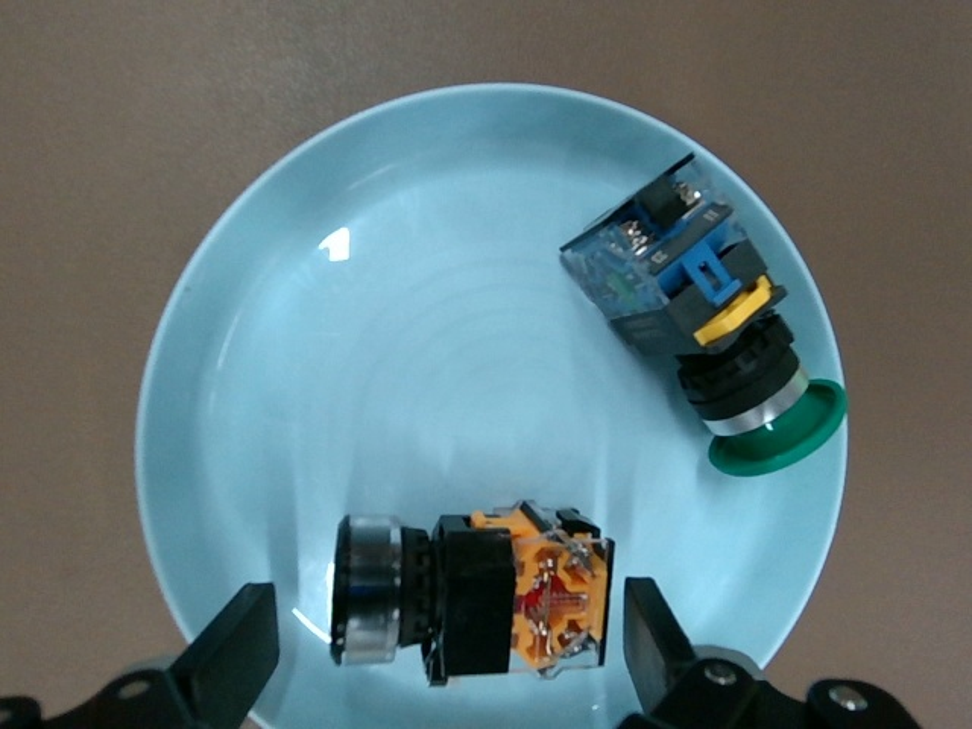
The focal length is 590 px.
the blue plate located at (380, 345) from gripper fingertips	72mm.
